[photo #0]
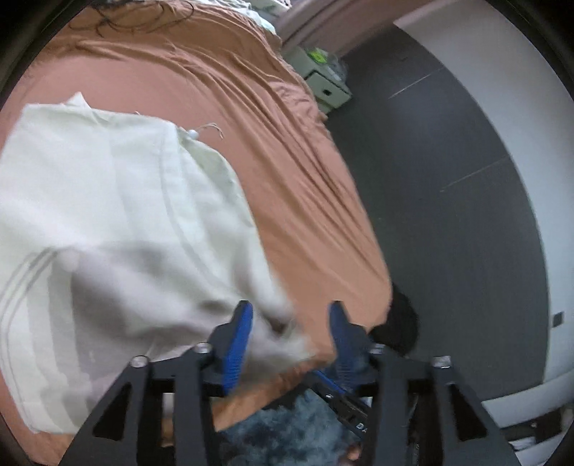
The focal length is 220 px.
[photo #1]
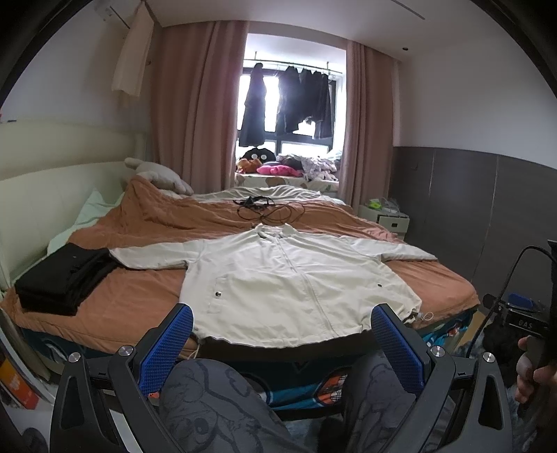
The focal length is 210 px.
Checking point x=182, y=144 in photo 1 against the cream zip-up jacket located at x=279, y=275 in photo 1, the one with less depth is the cream zip-up jacket located at x=279, y=275 in photo 1.
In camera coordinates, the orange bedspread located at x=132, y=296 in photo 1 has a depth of 46.5 cm.
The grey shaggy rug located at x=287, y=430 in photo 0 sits 62.5 cm from the camera.
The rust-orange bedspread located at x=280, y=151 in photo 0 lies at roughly 43.4 cm from the camera.
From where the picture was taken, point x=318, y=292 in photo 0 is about 37.0 cm away.
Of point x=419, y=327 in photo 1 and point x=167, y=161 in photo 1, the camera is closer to point x=419, y=327 in photo 1.
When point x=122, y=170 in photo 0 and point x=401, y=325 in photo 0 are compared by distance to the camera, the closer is point x=122, y=170 in photo 0.
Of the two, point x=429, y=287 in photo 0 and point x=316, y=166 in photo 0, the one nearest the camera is point x=316, y=166 in photo 0.
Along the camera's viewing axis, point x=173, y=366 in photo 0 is 6.8 cm out.
